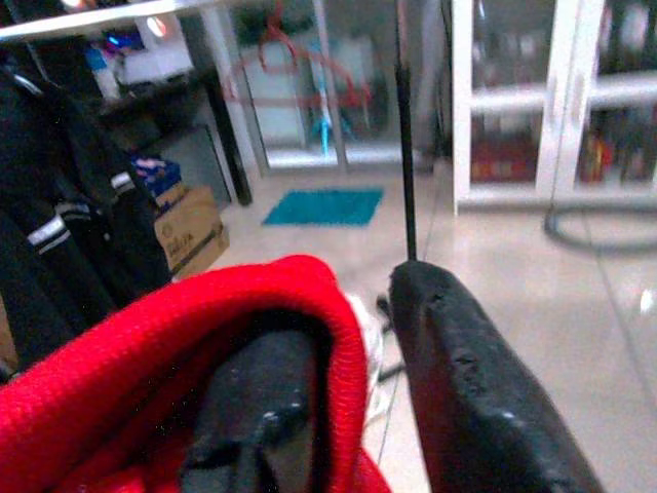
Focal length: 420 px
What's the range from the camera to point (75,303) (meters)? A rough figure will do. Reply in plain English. Along the camera's viewing axis, point (75,303) is 0.65 meters out.
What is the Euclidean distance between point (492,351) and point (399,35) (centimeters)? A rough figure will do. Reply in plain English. From point (492,351) to point (399,35) it is 78 centimeters.
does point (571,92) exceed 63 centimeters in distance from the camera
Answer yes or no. Yes
